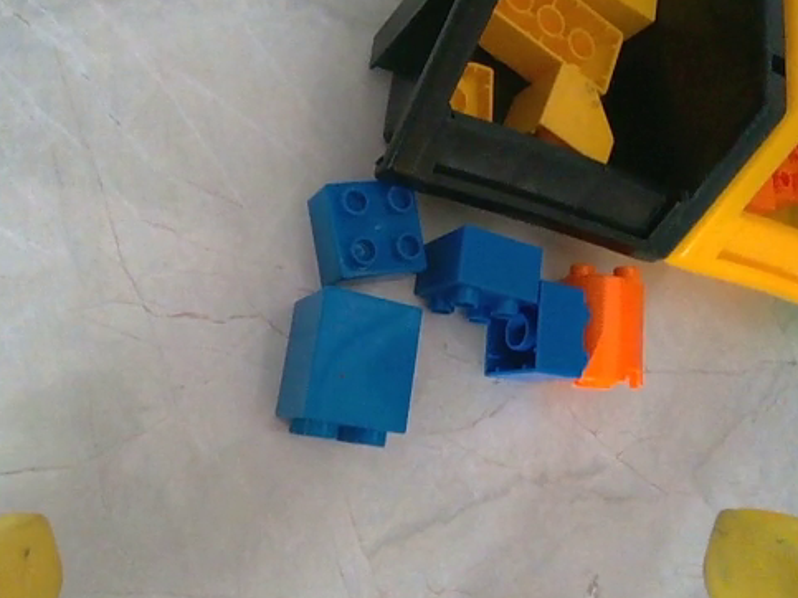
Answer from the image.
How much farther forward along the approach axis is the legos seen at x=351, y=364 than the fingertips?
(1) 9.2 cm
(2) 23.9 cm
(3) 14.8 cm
1
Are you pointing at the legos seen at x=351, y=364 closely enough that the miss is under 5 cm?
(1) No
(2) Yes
2
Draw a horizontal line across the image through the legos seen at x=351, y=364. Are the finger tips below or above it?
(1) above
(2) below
2
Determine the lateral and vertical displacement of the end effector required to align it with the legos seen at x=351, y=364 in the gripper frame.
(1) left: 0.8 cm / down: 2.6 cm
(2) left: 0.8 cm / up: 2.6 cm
1
